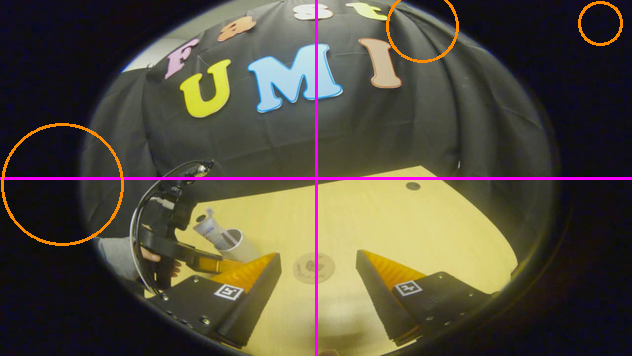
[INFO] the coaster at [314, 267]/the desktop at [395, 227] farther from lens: The desktop.
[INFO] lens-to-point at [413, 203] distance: 16.1 in.
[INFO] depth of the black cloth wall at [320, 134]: 24.6 in.
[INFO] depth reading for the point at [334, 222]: 16.5 in.
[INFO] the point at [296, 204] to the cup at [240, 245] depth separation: 10.4 in.
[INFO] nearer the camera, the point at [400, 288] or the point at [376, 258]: The point at [400, 288].
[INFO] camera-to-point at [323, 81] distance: 20.0 in.
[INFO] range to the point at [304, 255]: 12.9 in.
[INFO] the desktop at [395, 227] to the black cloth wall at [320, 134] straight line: 19.0 in.
